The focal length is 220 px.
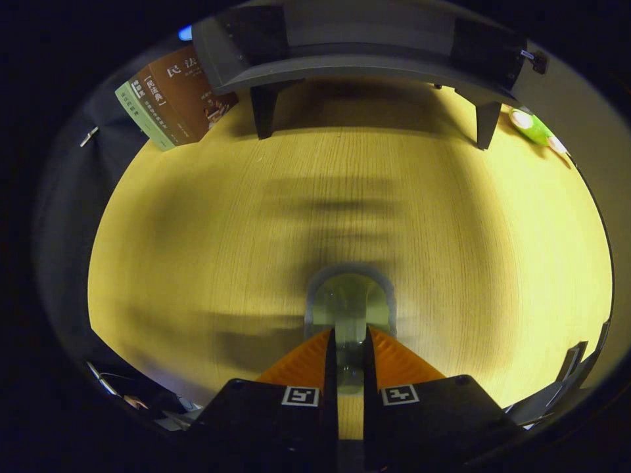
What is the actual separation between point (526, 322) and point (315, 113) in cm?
44.1

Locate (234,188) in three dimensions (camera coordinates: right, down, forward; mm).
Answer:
(-98, -66, 240)

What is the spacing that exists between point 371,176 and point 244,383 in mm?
238

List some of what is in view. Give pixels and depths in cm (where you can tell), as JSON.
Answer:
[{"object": "grey cabinet", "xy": [358, 52]}, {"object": "wooden table", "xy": [188, 249], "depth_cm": 21.5}, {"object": "clear cup", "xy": [350, 303]}]

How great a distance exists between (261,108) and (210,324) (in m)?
0.303

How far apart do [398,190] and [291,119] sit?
0.212m

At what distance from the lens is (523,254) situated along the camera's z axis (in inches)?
6.57

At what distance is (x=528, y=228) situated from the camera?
0.178 m

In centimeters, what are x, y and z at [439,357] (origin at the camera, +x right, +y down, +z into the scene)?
(10.9, 12.9, 14.4)

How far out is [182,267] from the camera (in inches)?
8.18

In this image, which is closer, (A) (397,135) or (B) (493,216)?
(B) (493,216)

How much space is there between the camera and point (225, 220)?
22.4 centimetres

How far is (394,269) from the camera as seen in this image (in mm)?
183

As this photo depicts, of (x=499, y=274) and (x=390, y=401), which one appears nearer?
(x=390, y=401)

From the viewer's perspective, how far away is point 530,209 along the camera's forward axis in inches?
7.36

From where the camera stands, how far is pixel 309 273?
19.1cm

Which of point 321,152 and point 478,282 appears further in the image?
point 321,152

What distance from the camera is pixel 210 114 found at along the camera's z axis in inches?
11.27
